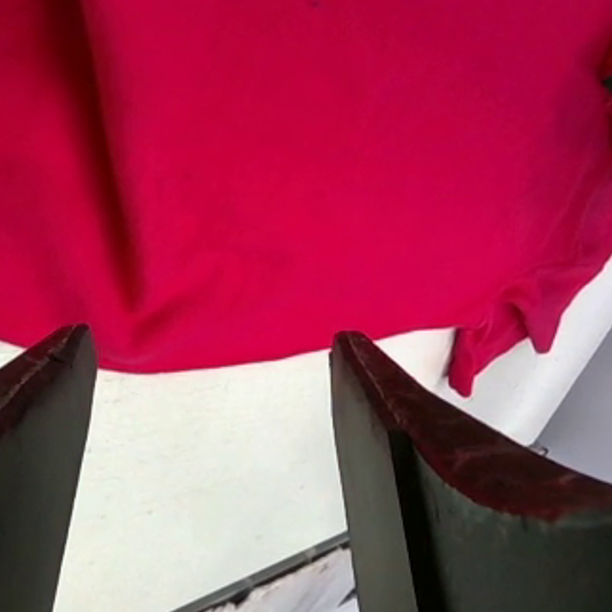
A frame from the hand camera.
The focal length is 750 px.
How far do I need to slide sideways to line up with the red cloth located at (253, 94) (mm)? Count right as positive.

10

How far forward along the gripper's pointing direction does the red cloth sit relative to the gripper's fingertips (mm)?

97

